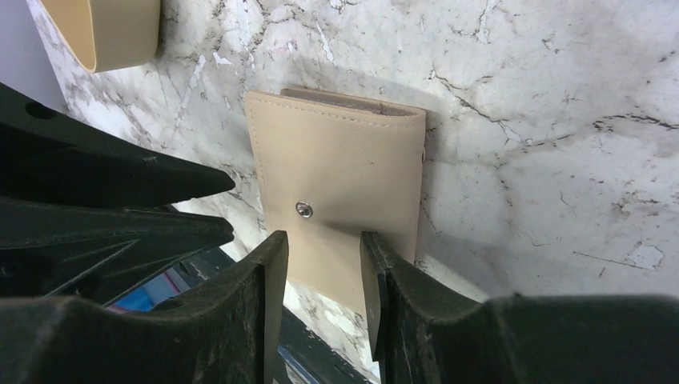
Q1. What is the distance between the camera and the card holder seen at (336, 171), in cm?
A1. 14.0 cm

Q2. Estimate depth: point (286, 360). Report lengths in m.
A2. 0.309 m

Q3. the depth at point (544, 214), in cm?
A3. 10.9 cm

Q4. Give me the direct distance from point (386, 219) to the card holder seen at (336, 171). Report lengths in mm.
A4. 28 mm

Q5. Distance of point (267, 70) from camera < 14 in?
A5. yes

